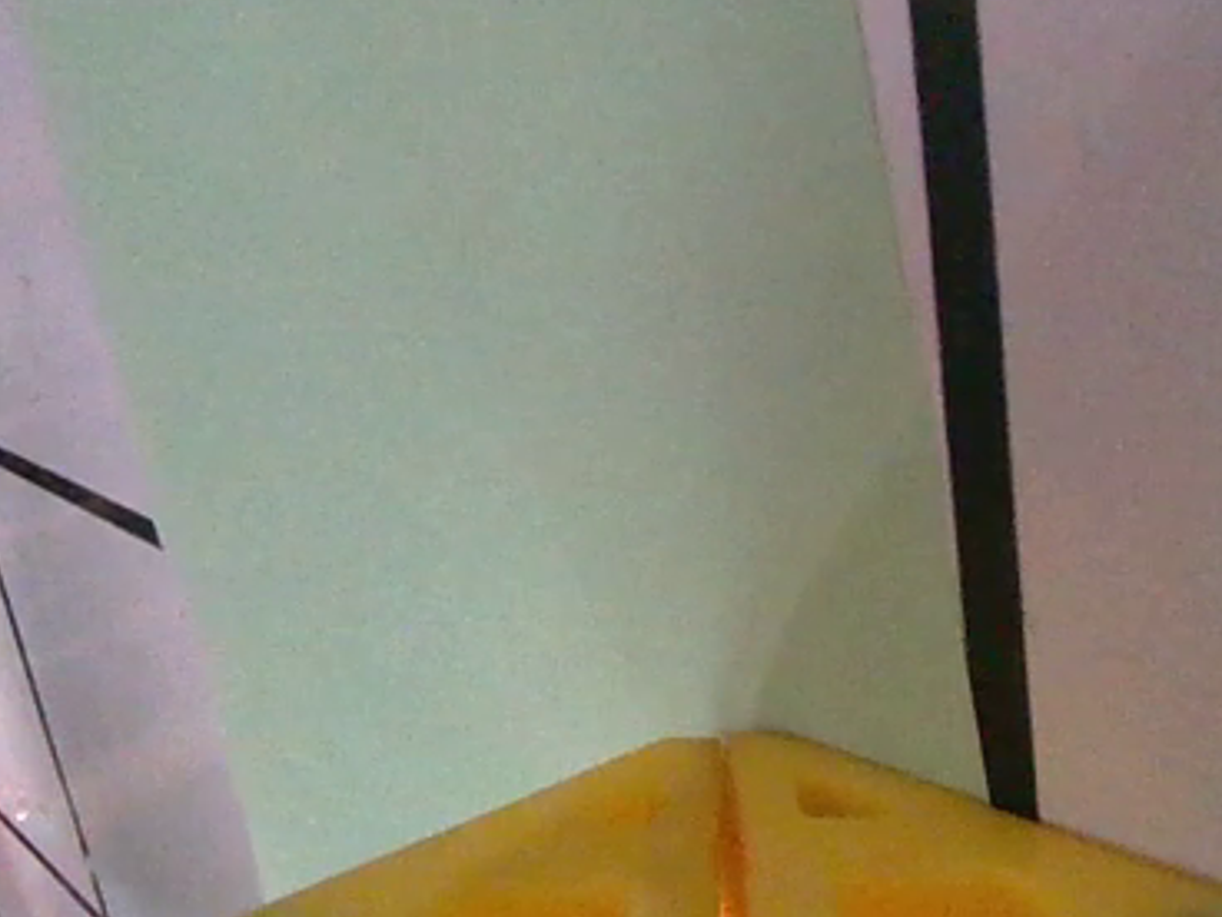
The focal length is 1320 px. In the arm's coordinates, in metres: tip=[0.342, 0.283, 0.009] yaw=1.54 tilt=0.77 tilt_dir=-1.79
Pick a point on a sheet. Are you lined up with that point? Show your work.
Sheet: pixel (439, 174)
Going straight down, the gripper lands at: (742, 796)
Gap right in the image ≈ -0.027 m
Gap up in the image ≈ 0.042 m
Image right, in the arm's axes = (cos(yaw), sin(yaw)) = (cos(1.54), sin(1.54)) = (0.031, 1.000)
Image up, in the arm's axes = (-sin(yaw), cos(yaw)) = (-1.000, 0.031)
Move = gap right * image right + gap up * image up = -0.027 * (0.031, 1.000) + 0.042 * (-1.000, 0.031) = (-0.043, -0.026) m
Target = tip + move = (0.342, 0.283) + (-0.043, -0.026) = (0.299, 0.257) m
Length of the move = sqrt((-0.043)^2 + (-0.026)^2) = 0.050 m
Lined up (within 0.02 m)? 0.050 >= 0.02, so no
